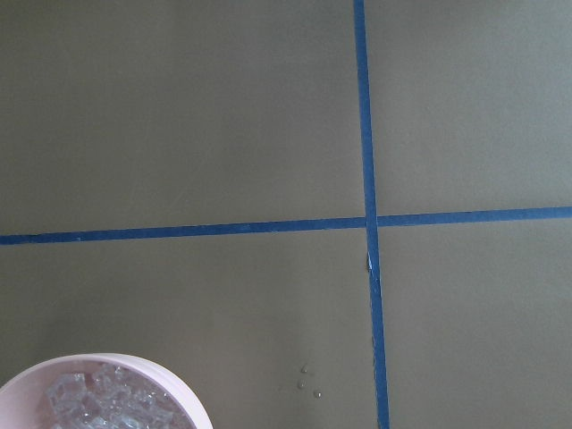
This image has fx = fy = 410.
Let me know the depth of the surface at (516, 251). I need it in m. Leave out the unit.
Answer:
0.375
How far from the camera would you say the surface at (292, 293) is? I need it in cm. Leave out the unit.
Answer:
39.1
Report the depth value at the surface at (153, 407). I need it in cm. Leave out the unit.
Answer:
35.6
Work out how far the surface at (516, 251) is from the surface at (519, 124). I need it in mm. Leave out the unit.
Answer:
118
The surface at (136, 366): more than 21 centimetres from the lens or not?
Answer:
Yep
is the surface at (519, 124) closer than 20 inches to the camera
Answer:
Yep
